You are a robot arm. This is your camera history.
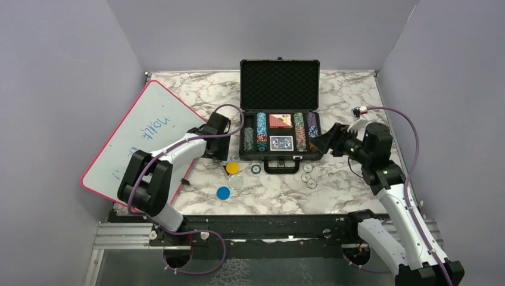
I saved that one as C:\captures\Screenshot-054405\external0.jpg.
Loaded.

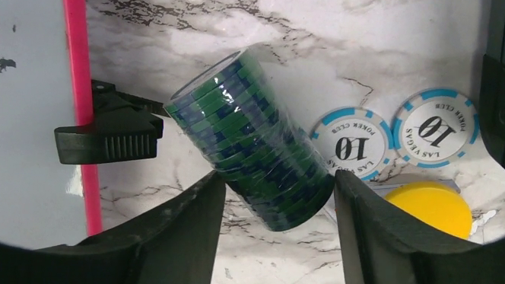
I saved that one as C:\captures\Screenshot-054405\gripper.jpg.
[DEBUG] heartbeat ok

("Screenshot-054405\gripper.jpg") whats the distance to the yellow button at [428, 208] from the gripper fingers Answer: approximately 7.2 centimetres
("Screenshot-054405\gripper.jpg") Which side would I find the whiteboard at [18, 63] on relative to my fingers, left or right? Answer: left
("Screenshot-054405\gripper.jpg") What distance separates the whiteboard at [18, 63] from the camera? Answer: approximately 9.8 centimetres
